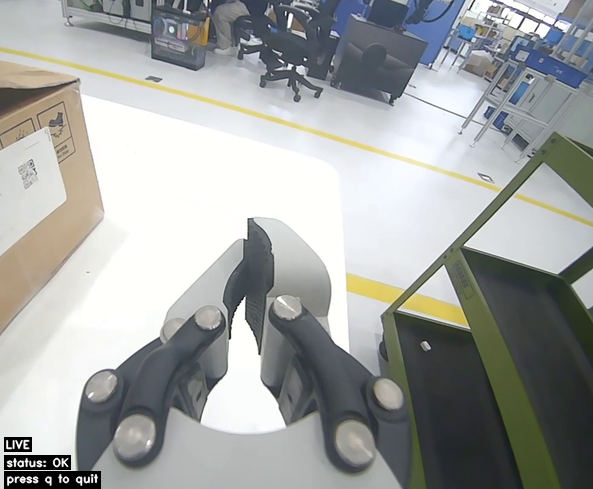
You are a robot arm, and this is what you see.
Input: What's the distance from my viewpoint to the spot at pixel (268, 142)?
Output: 196 centimetres
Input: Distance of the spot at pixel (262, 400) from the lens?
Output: 25 centimetres
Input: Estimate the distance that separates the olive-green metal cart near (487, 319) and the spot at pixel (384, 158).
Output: 184 centimetres
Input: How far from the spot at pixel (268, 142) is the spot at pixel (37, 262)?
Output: 187 centimetres
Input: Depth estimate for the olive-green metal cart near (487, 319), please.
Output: 66 centimetres
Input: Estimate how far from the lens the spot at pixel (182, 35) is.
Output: 240 centimetres
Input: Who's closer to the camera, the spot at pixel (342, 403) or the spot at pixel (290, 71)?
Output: the spot at pixel (342, 403)
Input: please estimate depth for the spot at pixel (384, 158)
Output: 229 centimetres
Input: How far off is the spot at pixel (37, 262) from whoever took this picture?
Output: 23 centimetres
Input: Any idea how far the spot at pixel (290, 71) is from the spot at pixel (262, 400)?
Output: 293 centimetres
